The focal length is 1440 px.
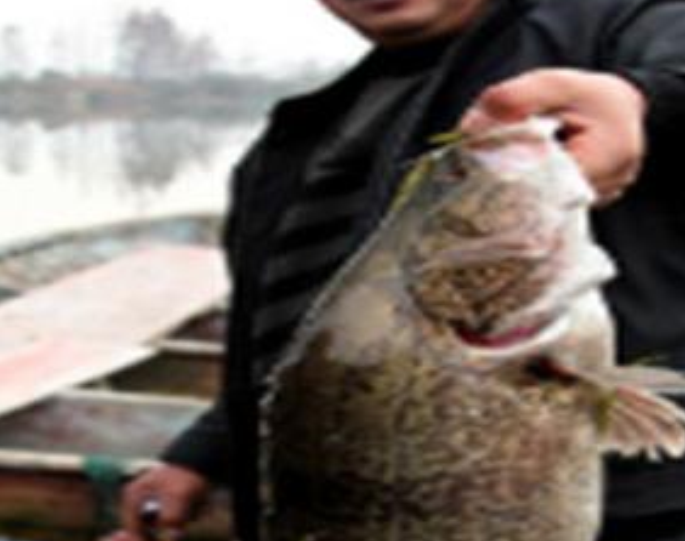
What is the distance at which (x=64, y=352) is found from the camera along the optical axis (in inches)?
317

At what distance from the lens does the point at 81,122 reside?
71617 millimetres

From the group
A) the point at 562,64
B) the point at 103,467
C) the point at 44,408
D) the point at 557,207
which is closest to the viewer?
the point at 557,207

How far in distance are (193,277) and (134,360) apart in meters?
3.16

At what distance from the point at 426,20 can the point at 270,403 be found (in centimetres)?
73

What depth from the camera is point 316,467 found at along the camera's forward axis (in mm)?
1646

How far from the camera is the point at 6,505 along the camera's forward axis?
5.99 m

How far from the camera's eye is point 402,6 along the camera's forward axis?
214 cm

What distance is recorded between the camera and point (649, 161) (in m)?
1.65

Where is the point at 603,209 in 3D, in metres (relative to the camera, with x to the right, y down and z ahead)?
(0.36, -0.08, 1.97)

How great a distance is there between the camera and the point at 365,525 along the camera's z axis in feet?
5.38

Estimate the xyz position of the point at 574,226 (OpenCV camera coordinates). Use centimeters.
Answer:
(24, -5, 148)

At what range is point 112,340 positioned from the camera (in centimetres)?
863

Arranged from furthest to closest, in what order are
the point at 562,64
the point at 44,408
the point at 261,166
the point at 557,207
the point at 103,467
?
1. the point at 44,408
2. the point at 103,467
3. the point at 261,166
4. the point at 562,64
5. the point at 557,207

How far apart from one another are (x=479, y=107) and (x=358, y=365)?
0.31 m

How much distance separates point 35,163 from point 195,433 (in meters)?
40.6

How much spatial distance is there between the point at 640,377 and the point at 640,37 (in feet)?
2.15

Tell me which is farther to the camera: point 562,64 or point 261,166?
point 261,166

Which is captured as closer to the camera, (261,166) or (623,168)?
(623,168)

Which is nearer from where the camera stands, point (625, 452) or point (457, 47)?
point (625, 452)

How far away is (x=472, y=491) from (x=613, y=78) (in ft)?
1.60

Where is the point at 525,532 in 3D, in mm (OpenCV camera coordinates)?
(208, 297, 1605)

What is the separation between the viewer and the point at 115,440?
281 inches
